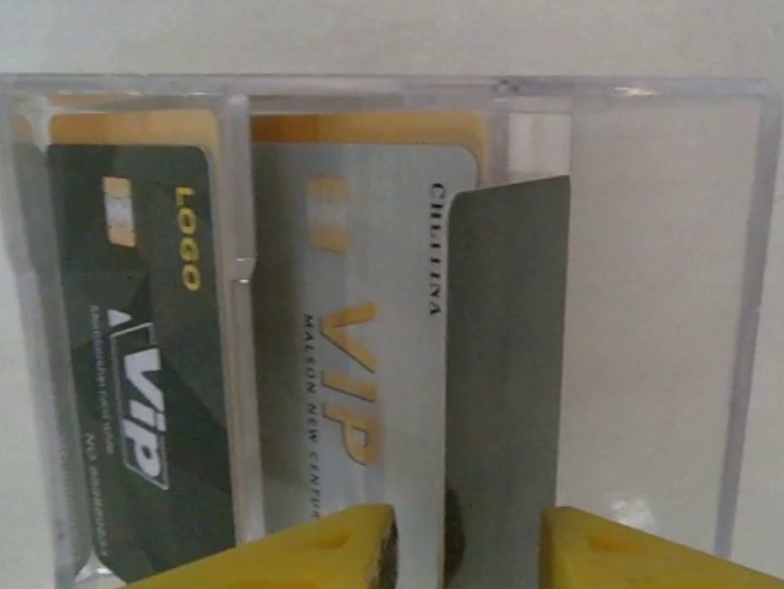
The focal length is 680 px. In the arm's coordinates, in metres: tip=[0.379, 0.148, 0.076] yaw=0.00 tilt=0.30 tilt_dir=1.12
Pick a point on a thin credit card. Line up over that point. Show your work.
Thin credit card: pixel (132, 203)
Where the gripper would land: (465, 522)
Offset right in the image ≈ -0.050 m
Offset up in the image ≈ 0.045 m
Image right, in the arm's axes = (cos(yaw), sin(yaw)) = (cos(0.00), sin(0.00)) = (1.000, 0.000)
Image up, in the arm's axes = (-sin(yaw), cos(yaw)) = (0.000, 1.000)
Move = offset right × image right + offset up × image up = -0.050 × (1.000, 0.000) + 0.045 × (0.000, 1.000) = (-0.050, 0.045) m
Target = tip + move = (0.379, 0.148) + (-0.050, 0.045) = (0.329, 0.193) m
Length of the move = √((-0.050)² + 0.045²) = 0.067 m
Lined up to begin with (within 0.02 m)? 0.067 ≥ 0.02, so no
